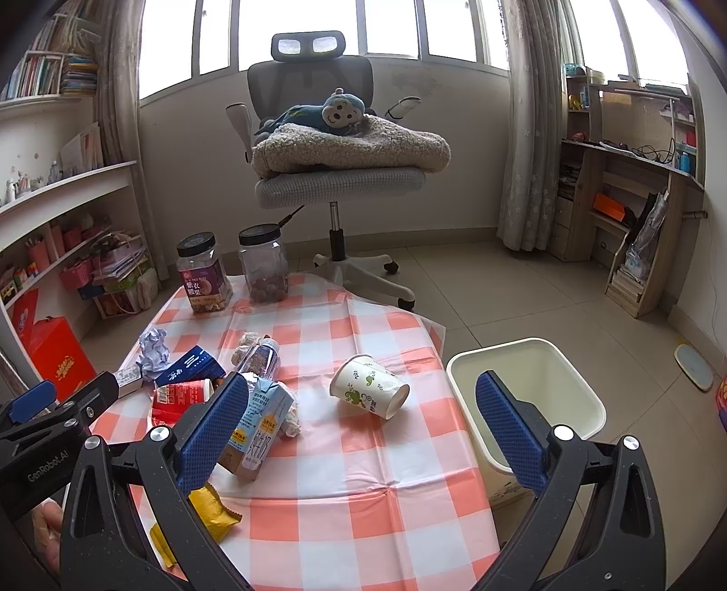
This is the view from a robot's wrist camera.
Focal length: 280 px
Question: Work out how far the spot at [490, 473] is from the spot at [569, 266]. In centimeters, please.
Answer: Around 149.5 centimeters.

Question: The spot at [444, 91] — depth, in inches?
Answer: Approximately 45.0 inches.

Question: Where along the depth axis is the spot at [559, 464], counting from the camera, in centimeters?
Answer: Around 5.1 centimeters.

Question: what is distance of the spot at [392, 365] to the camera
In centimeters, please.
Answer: The depth is 42.5 centimeters.

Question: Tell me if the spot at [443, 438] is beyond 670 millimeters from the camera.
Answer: no

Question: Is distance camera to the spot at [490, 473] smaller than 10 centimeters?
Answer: no

